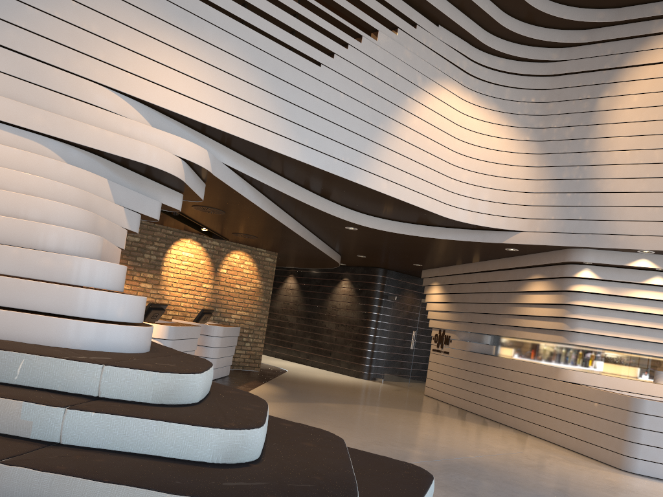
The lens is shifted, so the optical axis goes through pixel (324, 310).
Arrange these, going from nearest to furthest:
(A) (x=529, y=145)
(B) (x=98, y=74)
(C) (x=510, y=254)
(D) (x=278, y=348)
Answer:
1. (B) (x=98, y=74)
2. (A) (x=529, y=145)
3. (C) (x=510, y=254)
4. (D) (x=278, y=348)

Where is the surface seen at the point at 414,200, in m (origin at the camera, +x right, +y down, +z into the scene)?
(1.14, -1.40, 7.24)

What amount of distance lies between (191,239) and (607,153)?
7.05m

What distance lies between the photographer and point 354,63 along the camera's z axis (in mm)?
6358

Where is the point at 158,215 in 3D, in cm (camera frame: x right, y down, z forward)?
(-158, -91, 544)

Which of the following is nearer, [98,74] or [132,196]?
[98,74]

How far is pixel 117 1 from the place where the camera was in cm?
460

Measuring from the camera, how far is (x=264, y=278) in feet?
39.2

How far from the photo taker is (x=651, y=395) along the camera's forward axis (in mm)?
7760

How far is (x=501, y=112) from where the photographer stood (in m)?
7.93

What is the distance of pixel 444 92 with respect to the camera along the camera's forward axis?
24.4 ft

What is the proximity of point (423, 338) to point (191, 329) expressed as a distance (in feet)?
20.9

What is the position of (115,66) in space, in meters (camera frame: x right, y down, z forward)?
(-1.70, -1.99, 4.65)

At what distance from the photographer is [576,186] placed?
7501 mm

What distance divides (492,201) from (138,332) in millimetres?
5883

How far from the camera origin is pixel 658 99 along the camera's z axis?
7054mm

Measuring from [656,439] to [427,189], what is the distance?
4.09m

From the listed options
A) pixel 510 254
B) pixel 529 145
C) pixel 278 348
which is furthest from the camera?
pixel 278 348

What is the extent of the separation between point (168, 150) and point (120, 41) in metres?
0.91

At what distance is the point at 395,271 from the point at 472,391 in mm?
4229

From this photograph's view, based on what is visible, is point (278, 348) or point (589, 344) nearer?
point (589, 344)

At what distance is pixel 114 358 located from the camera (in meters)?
3.01
